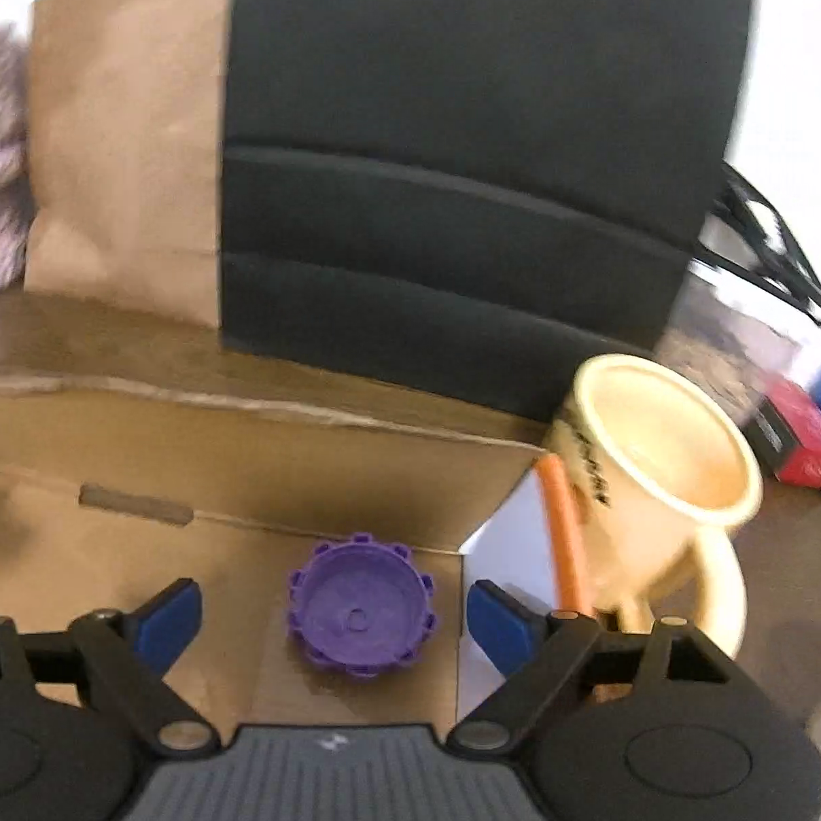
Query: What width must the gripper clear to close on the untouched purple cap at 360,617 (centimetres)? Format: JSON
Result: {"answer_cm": 5.1}
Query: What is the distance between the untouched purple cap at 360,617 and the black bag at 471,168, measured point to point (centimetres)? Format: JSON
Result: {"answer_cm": 20.1}
